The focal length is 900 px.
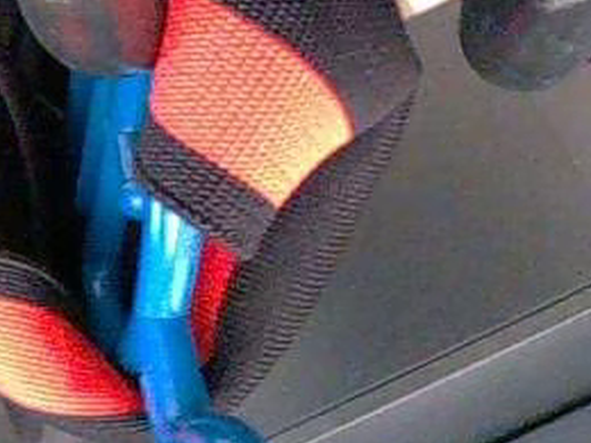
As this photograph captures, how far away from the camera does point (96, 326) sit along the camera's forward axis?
0.362 feet

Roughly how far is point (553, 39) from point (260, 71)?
29 mm

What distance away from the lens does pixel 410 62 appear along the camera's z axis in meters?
0.092

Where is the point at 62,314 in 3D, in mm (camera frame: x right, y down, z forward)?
(-26, 10, 103)

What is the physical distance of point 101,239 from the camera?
0.360ft

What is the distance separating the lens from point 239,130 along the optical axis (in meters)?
0.086

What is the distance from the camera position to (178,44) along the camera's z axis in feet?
0.269

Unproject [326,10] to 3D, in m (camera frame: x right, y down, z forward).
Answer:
(0.003, -0.020, 0.082)

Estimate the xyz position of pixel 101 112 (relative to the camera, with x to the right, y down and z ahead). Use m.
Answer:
(-0.023, -0.013, 0.105)

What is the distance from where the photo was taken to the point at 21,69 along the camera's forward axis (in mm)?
115

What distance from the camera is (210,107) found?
8.4 centimetres

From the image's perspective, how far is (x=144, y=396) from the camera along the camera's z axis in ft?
0.357

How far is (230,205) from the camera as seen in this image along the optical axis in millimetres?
91
